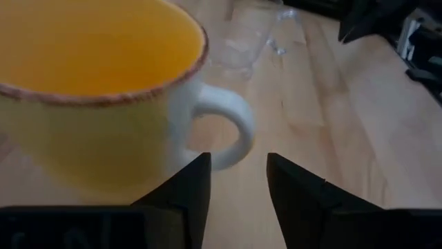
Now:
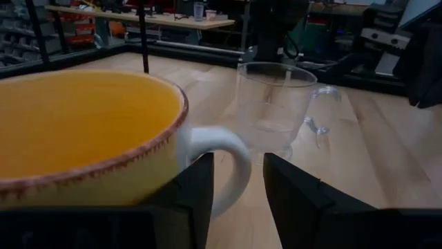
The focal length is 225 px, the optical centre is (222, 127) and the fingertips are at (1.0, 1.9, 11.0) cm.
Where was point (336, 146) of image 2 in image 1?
[288, 65]
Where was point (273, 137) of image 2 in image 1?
[241, 58]
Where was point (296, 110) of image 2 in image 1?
[261, 31]
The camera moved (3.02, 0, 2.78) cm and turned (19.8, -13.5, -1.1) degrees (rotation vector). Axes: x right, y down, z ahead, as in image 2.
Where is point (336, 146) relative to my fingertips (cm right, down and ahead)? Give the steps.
Same point in image 1: (288, 65)
Lens distortion: small
With the camera's turn undone = (288, 65) rotated by (-19.8, 13.5, 1.1) degrees = (348, 144)
Shift in x = 348 - 336 = 12 px
Pixels from centre = 348 - 222 = 126 px
Depth = (focal length * move right - pixels from centre * move ahead) / shift = (225 * 3.02 - 126 * 2.78) / 12 = (679.5 - 350.28) / 12 = 329.22 / 12 = 27.4 cm
Right of the camera ~ 14.0 cm
Down from the camera ~ 2.4 cm
Offset = (right, down, depth) - fingertips = (14.0, 2.4, 27.4) - (1.0, 1.9, 11.0) = (13.0, 0.5, 16.4) cm
Would closing now pinch that exact spot? no
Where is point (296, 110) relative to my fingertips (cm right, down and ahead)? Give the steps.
Same point in image 1: (261, 31)
Lens distortion: small
With the camera's turn undone = (261, 31) rotated by (-19.8, 13.5, 1.1) degrees = (315, 112)
Shift in x = 315 - 296 = 19 px
Pixels from centre = 315 - 222 = 93 px
Depth = (focal length * move right - pixels from centre * move ahead) / shift = (225 * 3.02 - 93 * 2.78) / 19 = (679.5 - 258.54) / 19 = 420.96 / 19 = 22.2 cm
Right of the camera = (x - centre x) * depth / focal length = (296 - 222) * 22.2 / 225 = 7.3 cm
Down from the camera = (y - centre y) * depth / focal length = (110 - 127) * 22.2 / 225 = -1.7 cm
Offset = (right, down, depth) - fingertips = (7.3, -1.7, 22.2) - (1.0, 1.9, 11.0) = (6.3, -3.6, 11.2) cm
Would closing now pinch that exact spot? no
